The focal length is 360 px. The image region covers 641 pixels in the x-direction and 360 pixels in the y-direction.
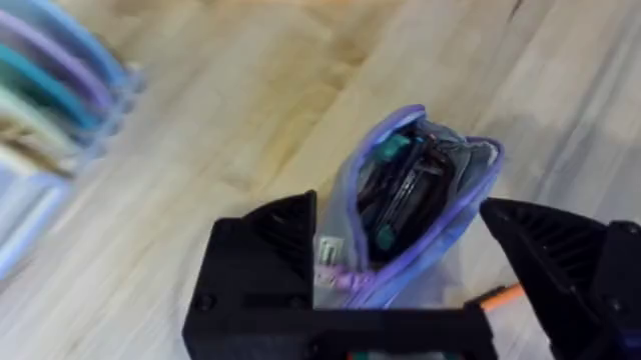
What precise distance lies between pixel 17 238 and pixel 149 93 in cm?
18.2

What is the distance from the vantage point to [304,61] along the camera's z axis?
39.9 cm

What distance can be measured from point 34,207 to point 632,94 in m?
0.63

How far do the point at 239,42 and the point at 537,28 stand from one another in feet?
1.12

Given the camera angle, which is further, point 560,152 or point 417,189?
point 560,152

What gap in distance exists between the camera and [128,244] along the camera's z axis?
34.4cm

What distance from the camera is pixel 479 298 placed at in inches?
13.52

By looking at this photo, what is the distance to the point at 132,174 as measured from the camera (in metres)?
0.36

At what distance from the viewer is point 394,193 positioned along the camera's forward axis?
13.10 inches

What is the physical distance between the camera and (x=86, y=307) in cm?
33.0

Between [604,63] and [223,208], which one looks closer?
[223,208]

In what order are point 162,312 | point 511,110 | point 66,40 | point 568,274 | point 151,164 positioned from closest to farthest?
point 568,274 → point 66,40 → point 162,312 → point 151,164 → point 511,110

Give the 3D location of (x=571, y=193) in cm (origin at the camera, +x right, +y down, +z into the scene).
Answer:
(26.1, 1.0, 37.4)

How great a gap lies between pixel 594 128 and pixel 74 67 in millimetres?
503

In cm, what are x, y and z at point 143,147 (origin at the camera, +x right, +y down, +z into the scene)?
(-17.5, -3.7, 36.8)

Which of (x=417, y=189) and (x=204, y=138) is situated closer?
(x=417, y=189)

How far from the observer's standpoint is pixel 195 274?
340 millimetres

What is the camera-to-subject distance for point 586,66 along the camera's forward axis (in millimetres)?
414

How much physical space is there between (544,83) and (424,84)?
0.14 m

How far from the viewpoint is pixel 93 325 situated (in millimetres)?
326

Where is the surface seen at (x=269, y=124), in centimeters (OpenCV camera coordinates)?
(-4.9, -6.2, 37.9)

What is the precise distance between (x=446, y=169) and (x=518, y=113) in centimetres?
13.0

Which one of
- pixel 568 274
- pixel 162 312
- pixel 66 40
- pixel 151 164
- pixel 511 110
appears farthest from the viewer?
pixel 511 110
